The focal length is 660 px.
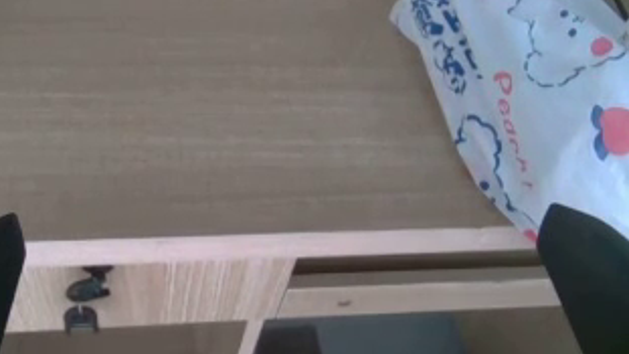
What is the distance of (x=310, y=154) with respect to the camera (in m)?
0.485

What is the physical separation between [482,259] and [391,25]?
217mm

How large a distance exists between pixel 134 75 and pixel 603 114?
311 millimetres

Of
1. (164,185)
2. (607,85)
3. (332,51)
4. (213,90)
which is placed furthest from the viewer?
(332,51)

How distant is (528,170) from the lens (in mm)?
434

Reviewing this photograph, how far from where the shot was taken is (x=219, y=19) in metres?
0.564

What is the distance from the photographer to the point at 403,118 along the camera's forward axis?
1.750ft

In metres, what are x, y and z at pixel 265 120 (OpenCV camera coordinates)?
(-0.036, -0.041, 0.497)

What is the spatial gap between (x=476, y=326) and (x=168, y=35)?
2.833ft

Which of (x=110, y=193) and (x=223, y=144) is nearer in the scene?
(x=110, y=193)

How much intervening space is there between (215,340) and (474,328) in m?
0.583

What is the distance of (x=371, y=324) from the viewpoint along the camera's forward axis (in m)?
1.237

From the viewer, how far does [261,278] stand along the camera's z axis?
0.497 m

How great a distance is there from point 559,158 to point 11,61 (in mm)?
377

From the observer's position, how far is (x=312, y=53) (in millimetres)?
561

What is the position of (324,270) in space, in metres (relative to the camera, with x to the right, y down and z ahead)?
(0.008, 0.075, 0.533)

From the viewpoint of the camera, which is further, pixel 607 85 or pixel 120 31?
pixel 120 31

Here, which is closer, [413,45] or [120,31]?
[120,31]

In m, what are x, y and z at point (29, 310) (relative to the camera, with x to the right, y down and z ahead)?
(-0.207, 0.096, 0.454)

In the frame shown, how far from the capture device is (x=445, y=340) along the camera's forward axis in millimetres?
1241

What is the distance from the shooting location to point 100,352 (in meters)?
0.944

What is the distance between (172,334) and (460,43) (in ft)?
2.260

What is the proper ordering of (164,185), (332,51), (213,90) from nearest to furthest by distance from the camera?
1. (164,185)
2. (213,90)
3. (332,51)
